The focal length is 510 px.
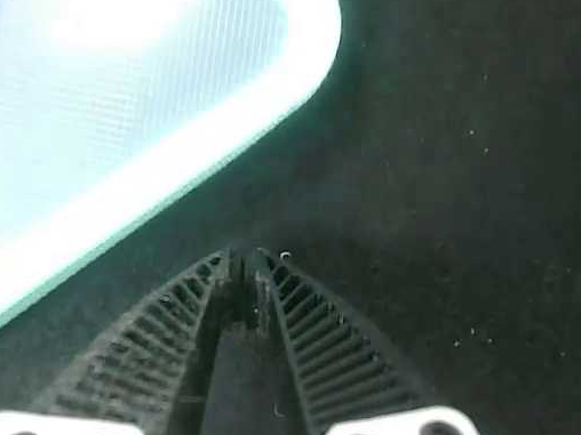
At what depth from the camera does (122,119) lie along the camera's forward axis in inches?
6.29

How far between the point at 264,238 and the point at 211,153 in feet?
0.10

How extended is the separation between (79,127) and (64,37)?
2.8 cm

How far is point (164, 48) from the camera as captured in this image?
159 millimetres

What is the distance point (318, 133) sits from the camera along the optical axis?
16.3cm

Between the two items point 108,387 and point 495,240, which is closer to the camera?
point 108,387

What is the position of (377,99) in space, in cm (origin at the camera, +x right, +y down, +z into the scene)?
(2.8, -3.8, 16.3)

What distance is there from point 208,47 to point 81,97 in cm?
4.2

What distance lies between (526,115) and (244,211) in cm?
9.5

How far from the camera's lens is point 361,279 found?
0.16 m

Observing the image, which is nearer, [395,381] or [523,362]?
[395,381]

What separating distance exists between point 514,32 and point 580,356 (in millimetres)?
105

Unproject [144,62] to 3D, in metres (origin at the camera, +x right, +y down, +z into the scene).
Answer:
(-0.045, -0.048, 0.159)

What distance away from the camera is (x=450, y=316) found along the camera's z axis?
0.16 meters

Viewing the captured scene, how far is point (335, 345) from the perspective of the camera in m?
0.10

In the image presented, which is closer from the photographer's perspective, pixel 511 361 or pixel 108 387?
pixel 108 387

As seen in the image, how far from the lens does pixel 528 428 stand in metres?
0.17

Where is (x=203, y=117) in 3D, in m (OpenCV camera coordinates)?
(-0.027, -0.031, 0.159)

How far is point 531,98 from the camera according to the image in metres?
0.16

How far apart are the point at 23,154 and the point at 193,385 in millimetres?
99

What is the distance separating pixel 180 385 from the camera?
3.71 inches
